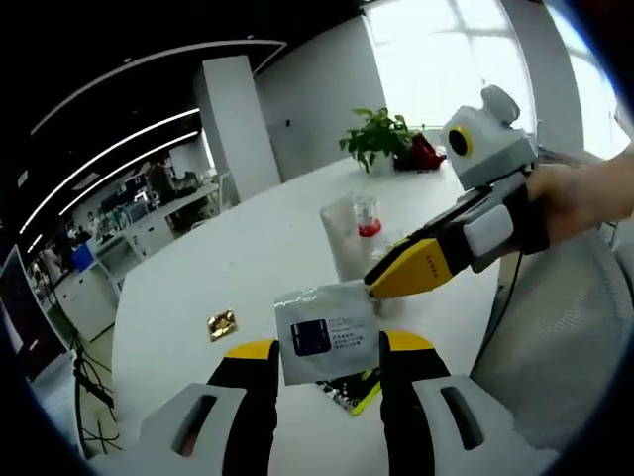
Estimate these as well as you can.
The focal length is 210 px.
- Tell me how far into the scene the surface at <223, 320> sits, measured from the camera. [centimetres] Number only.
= 37.4
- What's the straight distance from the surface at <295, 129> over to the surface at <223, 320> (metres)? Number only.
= 3.369
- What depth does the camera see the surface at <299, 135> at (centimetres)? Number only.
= 312.3
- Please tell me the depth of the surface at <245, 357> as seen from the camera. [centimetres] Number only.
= 8.1
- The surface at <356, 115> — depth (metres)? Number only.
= 2.395
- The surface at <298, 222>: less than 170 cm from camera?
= yes
